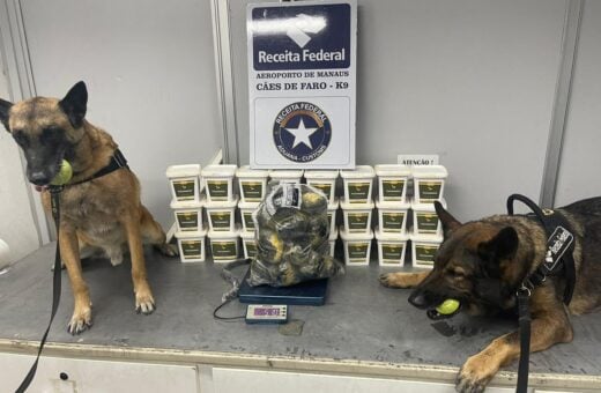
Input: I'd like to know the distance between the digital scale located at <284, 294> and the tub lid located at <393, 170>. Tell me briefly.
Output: About 0.56 meters apart.
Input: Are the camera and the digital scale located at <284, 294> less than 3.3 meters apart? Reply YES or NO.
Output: YES
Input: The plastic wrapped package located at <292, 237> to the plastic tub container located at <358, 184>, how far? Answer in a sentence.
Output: It comes to 0.33 meters.
